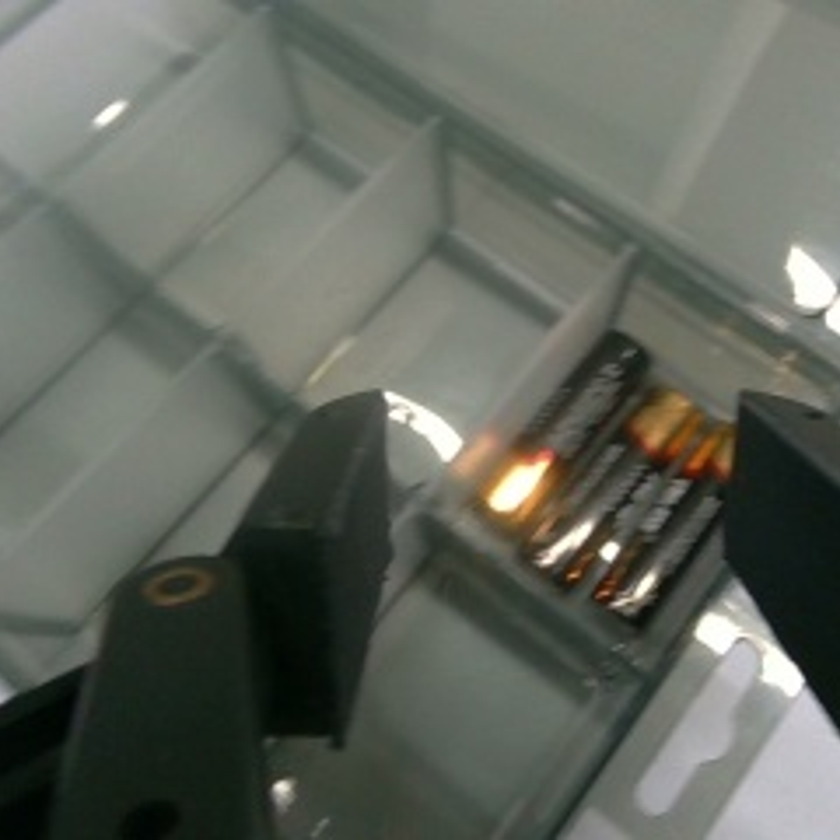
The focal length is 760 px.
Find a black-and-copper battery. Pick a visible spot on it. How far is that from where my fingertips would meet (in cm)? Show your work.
Where the fingertips would meet: pixel (548, 463), depth ≈ 11.2 cm
Black-and-copper battery: pixel (607, 379), depth ≈ 16.4 cm
Forward = object depth - fingertip depth = 16.4 - 11.2 = 5.2 cm
Right of the fingertips ≈ 1.7 cm
Down from the fingertips ≈ -1.5 cm
Distance = √(forward² + right² + down²) = √(5.2² + 1.7² + (-1.5)²) = 5.7 cm
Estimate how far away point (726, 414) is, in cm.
17.4
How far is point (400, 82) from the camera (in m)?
0.166
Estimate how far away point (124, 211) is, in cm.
16.6
